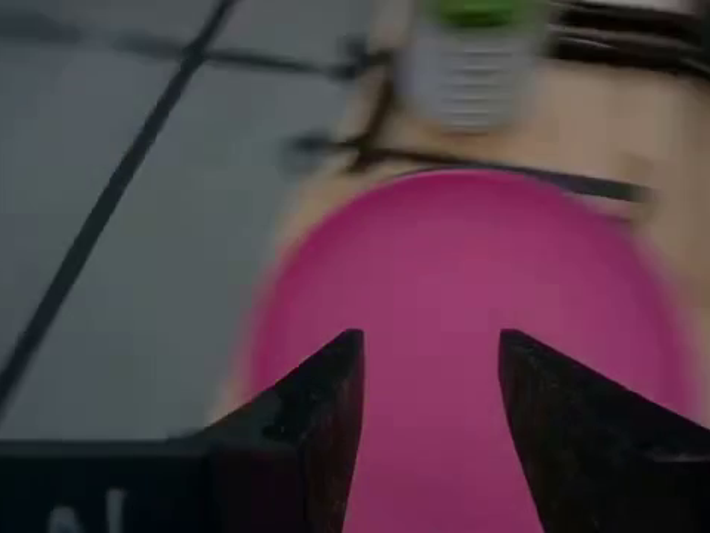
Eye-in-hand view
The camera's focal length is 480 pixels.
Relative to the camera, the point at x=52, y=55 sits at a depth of 167.4 cm.
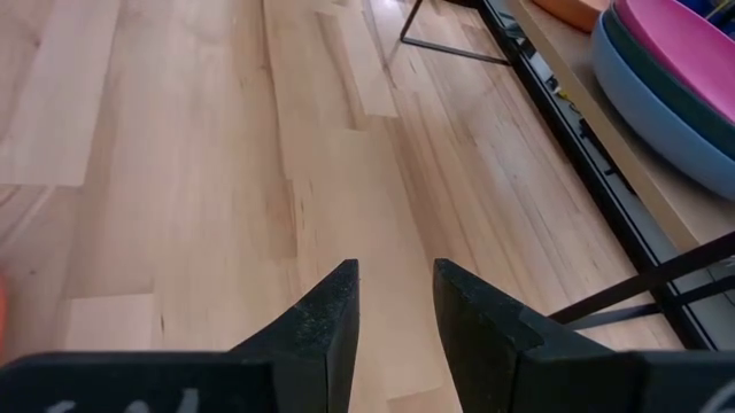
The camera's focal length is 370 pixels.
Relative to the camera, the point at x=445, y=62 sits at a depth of 52.3 cm.
